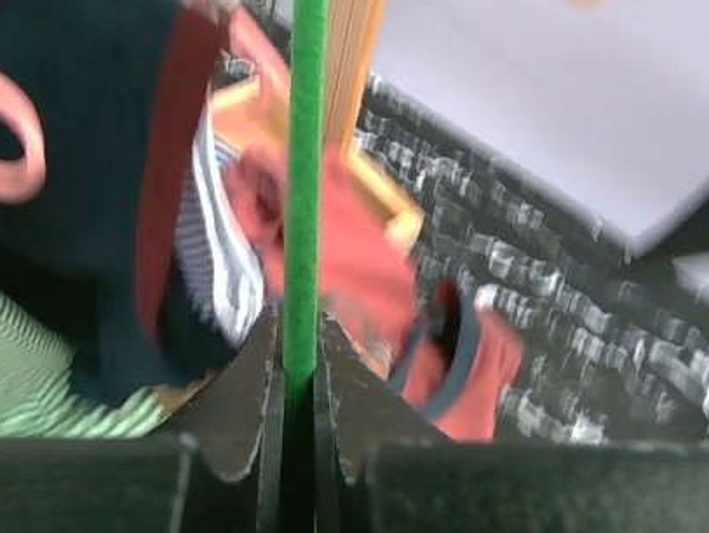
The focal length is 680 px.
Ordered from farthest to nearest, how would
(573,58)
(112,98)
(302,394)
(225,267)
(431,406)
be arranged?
(573,58), (431,406), (225,267), (112,98), (302,394)

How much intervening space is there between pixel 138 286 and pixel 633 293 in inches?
21.92

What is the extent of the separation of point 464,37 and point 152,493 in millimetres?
783

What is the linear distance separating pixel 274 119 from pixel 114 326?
40.3cm

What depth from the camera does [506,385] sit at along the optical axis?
62.9 centimetres

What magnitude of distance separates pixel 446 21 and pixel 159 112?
588 millimetres

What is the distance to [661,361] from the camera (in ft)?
2.235

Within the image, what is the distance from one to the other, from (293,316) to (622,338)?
0.644 meters

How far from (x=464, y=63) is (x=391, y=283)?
0.369 m

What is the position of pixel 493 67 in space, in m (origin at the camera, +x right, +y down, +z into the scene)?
(0.155, -0.223, 0.758)

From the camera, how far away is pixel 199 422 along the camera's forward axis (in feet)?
0.269

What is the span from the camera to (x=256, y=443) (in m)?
0.075

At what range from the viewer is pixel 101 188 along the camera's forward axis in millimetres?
297

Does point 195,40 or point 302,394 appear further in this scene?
point 195,40

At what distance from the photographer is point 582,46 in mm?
689

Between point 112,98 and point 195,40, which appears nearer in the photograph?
point 195,40

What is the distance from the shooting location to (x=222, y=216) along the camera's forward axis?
0.299 m

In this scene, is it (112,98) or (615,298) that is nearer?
(112,98)

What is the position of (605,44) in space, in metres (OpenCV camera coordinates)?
(0.248, -0.221, 0.676)

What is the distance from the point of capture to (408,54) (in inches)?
32.02

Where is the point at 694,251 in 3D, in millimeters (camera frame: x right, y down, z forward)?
(170, -8, 350)

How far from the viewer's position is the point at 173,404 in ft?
1.639

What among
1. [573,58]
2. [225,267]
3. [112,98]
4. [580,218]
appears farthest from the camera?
[580,218]
